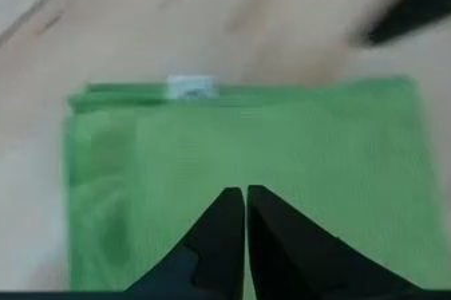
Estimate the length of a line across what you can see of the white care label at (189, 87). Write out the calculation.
True span ≈ 2.2 cm
Edge pixels: (167, 87), (214, 87)
Span in pixels = 214 - 167 = 47 px
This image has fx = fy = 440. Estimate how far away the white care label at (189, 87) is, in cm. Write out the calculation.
Distance from the camera = focal length · true span / span in pixels = 440 · 2.2 / 47 = 20.6 cm
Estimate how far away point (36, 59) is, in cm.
20.2
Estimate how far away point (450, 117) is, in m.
0.217
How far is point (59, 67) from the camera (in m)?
0.203
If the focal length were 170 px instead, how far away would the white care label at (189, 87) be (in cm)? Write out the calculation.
Distance from the camera = focal length · true span / span in pixels = 170 · 2.2 / 47 = 8.0 cm
